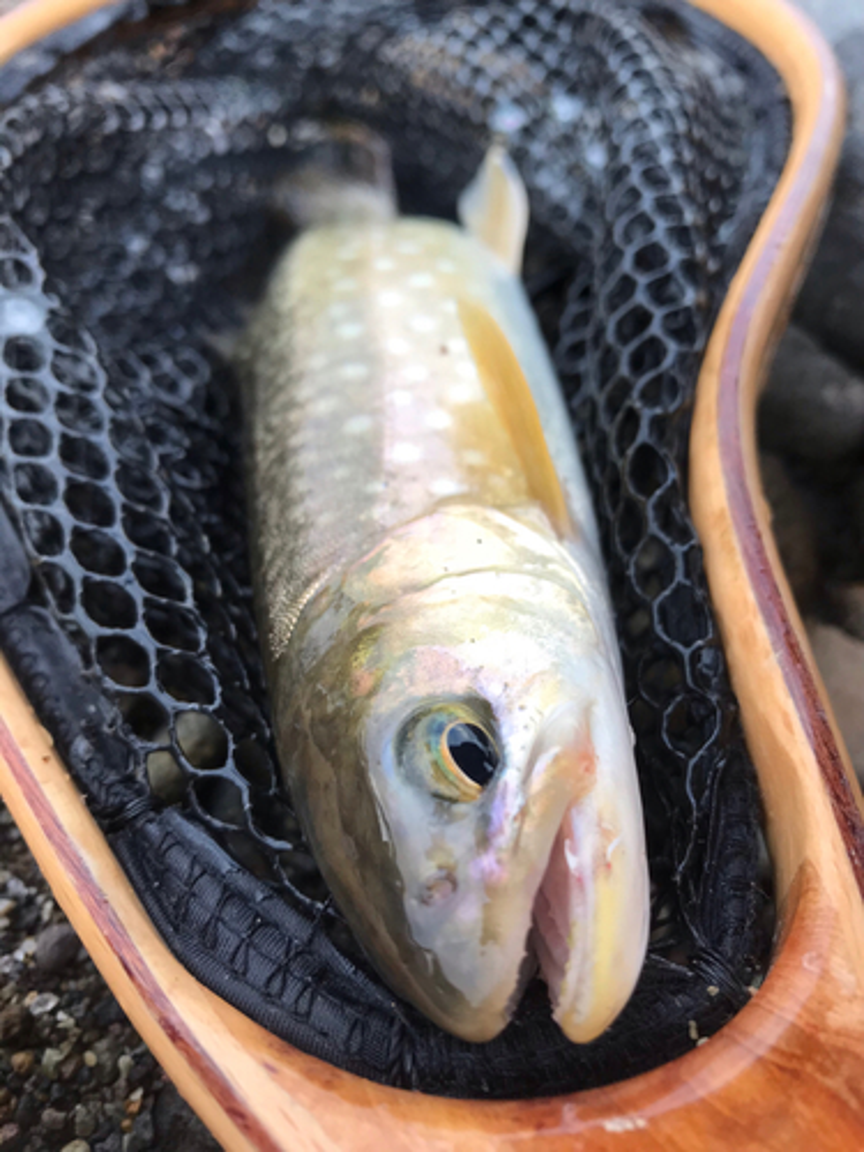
Distance of the fish seen at x=438, y=614 from the lens?
A. 2.3 inches
B. 3.9 inches
C. 1.4 inches
D. 6.5 inches
D

